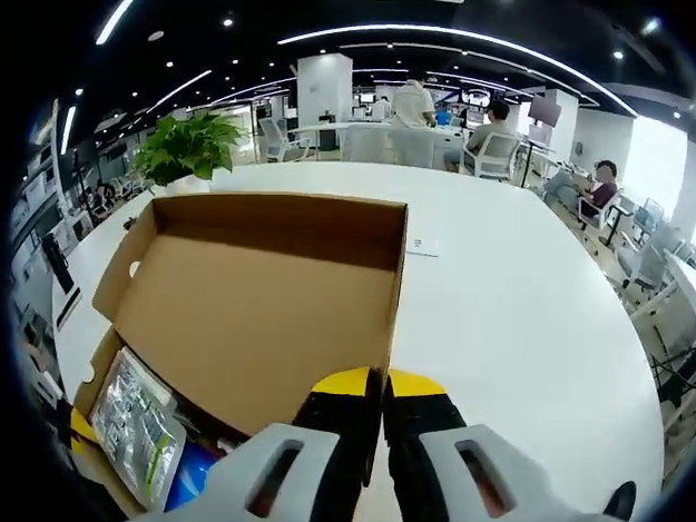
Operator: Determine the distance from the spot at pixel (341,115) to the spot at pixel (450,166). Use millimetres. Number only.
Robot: 3385
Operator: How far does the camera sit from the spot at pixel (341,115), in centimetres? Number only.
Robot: 463.6
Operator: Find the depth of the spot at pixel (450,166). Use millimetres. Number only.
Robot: 2476
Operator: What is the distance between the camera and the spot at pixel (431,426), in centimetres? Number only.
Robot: 5.9
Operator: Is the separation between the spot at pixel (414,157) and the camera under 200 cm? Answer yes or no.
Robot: Yes
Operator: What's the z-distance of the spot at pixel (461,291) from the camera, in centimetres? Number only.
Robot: 31.8
